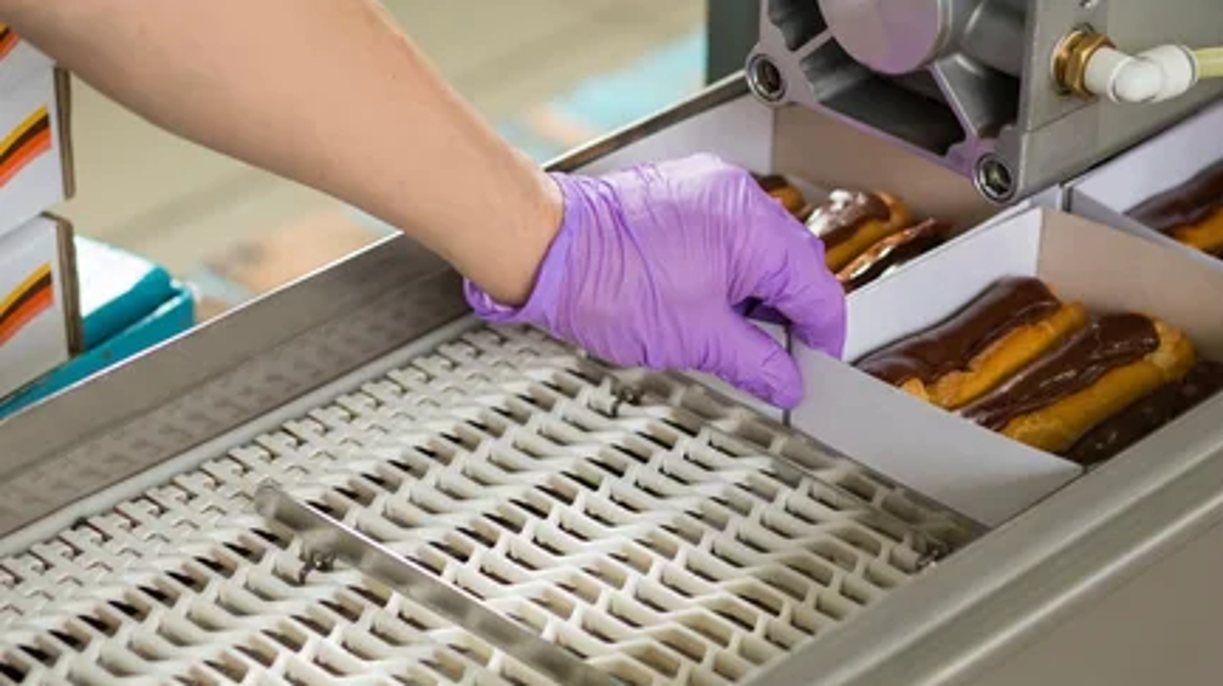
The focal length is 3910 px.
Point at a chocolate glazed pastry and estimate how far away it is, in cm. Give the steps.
Position in the image: (978, 343)
Edges: (874, 376), (1080, 306)
Size in pixels = √((1080 − 874)² + (376 − 306)²) = 218 px
True size ≈ 9.1 cm
Depth = focal length × true size ÷ size in pixels = 3910 × 9.1 ÷ 218 = 163.2 cm
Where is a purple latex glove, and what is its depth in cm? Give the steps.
Position in the image: (682, 275)
Edges: (467, 283), (845, 303)
Size in pixels = √((845 − 467)² + (303 − 283)²) = 379 px
True size ≈ 15.3 cm
Depth = focal length × true size ÷ size in pixels = 3910 × 15.3 ÷ 379 = 157.8 cm
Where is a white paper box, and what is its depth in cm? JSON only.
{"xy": [950, 289], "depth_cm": 165.5}
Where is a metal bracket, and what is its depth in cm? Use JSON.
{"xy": [456, 608], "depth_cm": 147.5}
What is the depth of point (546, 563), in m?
1.515
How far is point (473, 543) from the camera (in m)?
1.519
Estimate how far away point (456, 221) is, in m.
1.516
